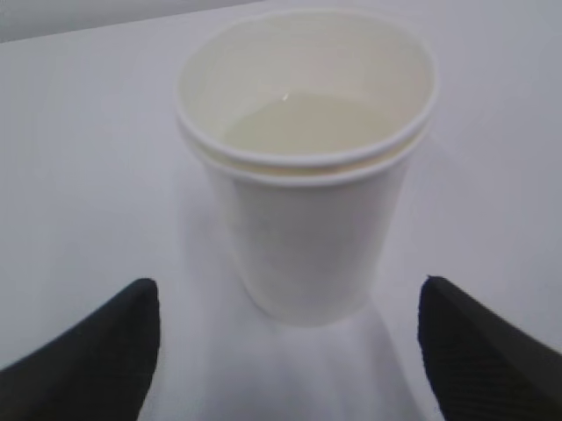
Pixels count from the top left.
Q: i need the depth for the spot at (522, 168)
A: 19.8 centimeters.
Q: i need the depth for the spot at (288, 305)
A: 15.1 centimeters.
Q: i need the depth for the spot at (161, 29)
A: 34.0 centimeters.
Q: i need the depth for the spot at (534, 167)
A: 19.8 centimeters.
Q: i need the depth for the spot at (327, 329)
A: 14.5 centimeters.
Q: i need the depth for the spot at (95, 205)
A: 19.5 centimeters.
